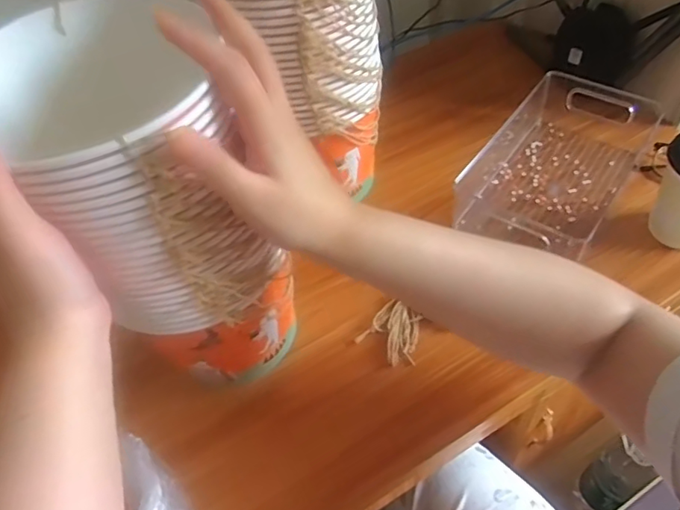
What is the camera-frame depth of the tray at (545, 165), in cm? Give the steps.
Edges: (601, 86), (504, 241)
True size across the view ≈ 22.2 cm
Apparent size = √((601 − 504)² + (241 − 86)²) = 183 px
Focal length ≈ 520 px
Distance from the camera = focal length × true size ÷ apparent size = 520 × 22.2 ÷ 183 = 63.1 cm
